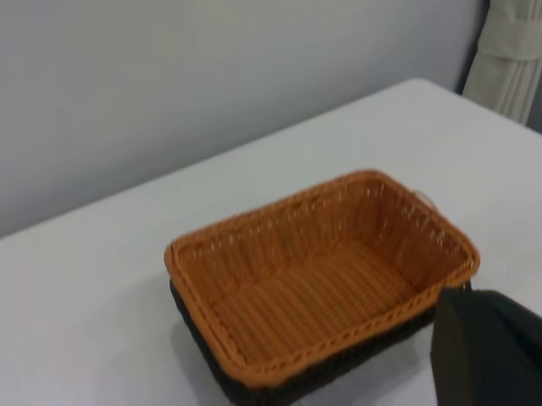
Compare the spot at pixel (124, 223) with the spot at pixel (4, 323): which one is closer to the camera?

the spot at pixel (4, 323)

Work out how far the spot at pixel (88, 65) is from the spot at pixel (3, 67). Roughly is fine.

112 millimetres

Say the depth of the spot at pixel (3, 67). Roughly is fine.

696 millimetres

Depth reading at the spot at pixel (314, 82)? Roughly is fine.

1040 millimetres

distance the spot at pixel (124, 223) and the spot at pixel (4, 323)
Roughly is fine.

215 millimetres

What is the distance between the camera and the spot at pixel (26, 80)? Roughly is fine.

722 millimetres

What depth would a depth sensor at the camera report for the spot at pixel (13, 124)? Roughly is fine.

745 millimetres

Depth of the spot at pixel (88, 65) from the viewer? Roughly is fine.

760 millimetres

